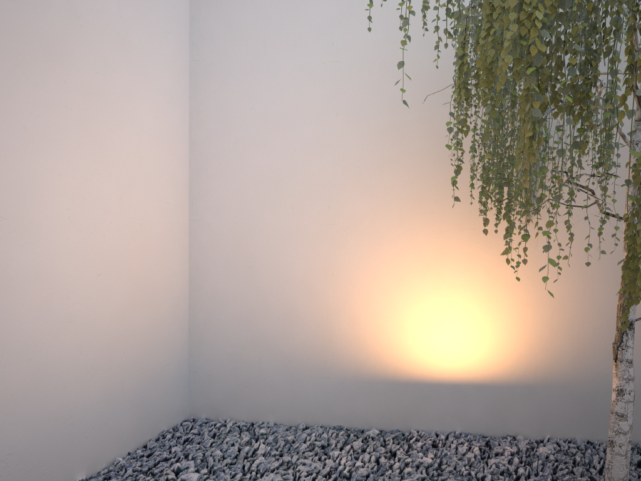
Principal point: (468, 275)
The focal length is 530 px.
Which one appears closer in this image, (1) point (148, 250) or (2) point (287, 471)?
(2) point (287, 471)

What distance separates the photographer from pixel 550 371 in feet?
9.56

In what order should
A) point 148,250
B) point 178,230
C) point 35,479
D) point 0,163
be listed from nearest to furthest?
point 0,163 → point 35,479 → point 148,250 → point 178,230

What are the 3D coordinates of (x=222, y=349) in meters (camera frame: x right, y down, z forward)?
(-1.41, 0.43, 3.04)

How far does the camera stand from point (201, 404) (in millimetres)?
3077

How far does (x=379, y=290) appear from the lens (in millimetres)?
2947

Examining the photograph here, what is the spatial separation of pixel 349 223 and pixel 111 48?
52.1 inches

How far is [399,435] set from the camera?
115 inches

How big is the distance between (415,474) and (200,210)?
1.91 m

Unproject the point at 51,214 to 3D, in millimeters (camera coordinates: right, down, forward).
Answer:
(-1659, -244, 2085)

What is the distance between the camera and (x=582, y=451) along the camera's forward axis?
277 centimetres

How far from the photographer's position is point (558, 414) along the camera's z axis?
2933 mm

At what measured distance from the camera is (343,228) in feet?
9.62

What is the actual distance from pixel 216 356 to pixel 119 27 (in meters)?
1.73

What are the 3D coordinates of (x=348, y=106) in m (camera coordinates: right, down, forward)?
(-0.67, -0.93, 2.87)

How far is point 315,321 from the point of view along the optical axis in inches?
118

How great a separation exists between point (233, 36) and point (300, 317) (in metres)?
1.59

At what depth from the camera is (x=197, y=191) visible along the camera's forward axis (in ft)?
9.75

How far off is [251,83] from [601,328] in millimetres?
2368

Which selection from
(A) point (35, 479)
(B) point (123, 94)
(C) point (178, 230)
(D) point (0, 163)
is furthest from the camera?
(C) point (178, 230)

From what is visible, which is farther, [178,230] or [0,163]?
[178,230]

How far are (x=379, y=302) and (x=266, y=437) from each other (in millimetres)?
936
